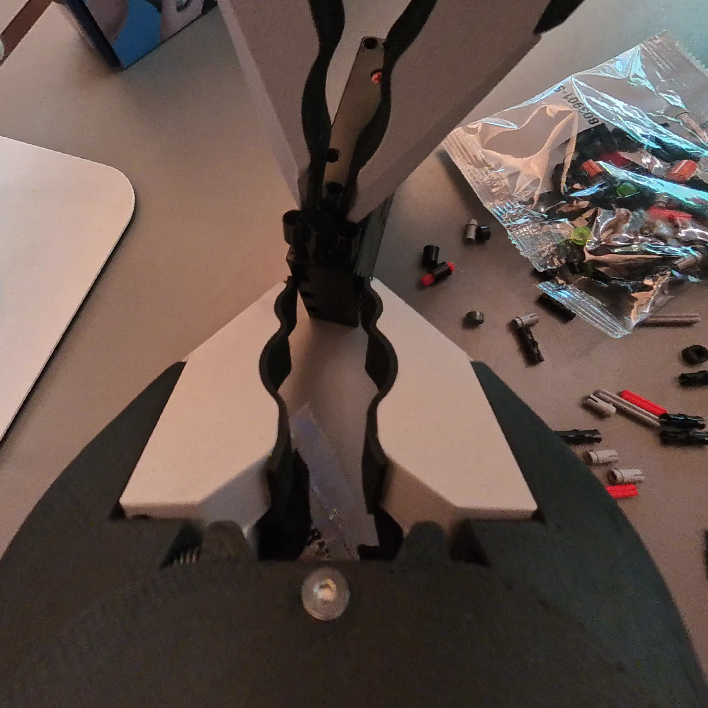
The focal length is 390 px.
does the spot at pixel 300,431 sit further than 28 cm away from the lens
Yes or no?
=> no
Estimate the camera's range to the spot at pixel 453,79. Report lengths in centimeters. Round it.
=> approximately 7 cm
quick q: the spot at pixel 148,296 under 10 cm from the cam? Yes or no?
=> no
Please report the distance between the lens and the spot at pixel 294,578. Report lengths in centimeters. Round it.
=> approximately 5 cm
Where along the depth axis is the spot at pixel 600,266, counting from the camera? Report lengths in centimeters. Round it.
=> approximately 17 cm
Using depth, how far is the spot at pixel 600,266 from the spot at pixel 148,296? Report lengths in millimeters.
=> approximately 207 mm
